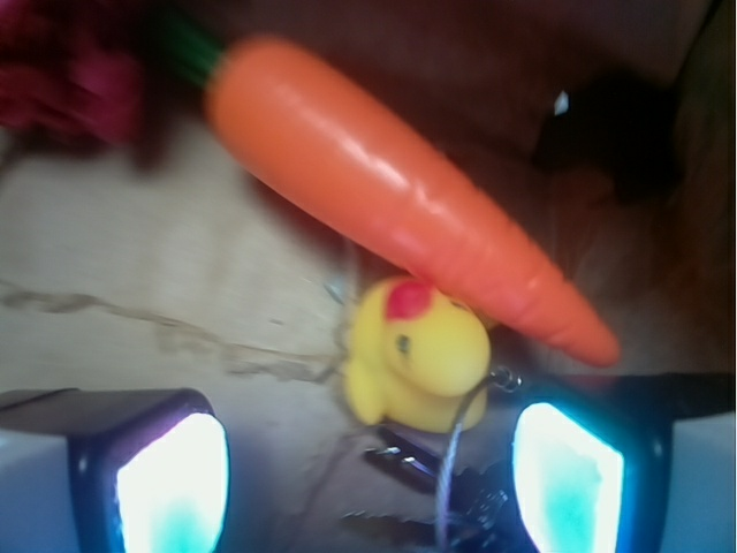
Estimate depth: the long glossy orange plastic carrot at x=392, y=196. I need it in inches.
It's roughly 2.8 inches from the lens.
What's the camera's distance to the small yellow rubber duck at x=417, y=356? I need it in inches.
Roughly 2.8 inches.
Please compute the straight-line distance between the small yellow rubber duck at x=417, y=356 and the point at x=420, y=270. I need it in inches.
Estimated: 0.7 inches.
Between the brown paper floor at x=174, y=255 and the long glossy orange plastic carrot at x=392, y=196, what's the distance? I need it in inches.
About 2.2 inches, straight-line.
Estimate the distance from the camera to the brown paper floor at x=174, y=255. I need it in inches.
Somewhere near 3.7 inches.
